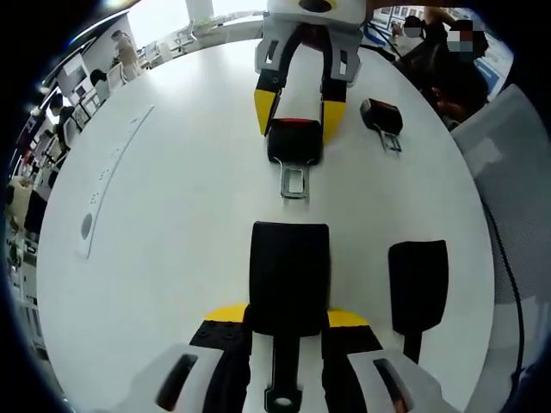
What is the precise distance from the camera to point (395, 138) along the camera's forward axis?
0.176m

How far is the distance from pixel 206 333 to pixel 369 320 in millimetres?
119

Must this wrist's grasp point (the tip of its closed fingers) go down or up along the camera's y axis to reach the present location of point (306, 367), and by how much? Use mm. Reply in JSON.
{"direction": "down", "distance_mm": 55}

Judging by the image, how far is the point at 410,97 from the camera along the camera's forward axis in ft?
0.760

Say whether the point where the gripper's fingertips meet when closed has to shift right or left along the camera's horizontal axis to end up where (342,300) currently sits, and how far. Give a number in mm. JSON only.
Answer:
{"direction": "right", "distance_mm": 42}

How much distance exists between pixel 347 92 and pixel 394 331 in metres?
0.313

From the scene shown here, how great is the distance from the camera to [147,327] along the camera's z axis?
0.113m

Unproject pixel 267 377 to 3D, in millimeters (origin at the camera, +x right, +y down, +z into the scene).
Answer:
(-12, 123, 103)

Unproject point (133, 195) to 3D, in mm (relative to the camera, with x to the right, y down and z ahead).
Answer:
(-180, -30, 163)

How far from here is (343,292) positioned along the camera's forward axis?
127 mm

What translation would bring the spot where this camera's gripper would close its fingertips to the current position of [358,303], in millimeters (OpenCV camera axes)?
(56, 6, 8)

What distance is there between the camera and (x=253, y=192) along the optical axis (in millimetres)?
158

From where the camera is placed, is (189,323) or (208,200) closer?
(189,323)

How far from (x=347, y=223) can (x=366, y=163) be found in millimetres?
73

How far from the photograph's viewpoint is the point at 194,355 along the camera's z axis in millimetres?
52

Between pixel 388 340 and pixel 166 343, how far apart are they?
0.193 metres

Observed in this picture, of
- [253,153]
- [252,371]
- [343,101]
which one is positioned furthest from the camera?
[253,153]

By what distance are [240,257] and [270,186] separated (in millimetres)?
67

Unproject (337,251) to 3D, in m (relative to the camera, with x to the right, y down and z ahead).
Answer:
(0.043, 0.025, 0.139)

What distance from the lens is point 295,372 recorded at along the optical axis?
99 millimetres

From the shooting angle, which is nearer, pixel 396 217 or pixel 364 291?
pixel 364 291

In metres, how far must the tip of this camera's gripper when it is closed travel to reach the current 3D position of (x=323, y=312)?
0.026

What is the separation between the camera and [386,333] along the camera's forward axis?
112 mm

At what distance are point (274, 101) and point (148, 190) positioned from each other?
166 mm

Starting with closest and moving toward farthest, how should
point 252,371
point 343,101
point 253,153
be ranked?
point 252,371
point 343,101
point 253,153

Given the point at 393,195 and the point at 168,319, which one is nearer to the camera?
the point at 168,319

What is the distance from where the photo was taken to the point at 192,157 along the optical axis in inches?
6.93
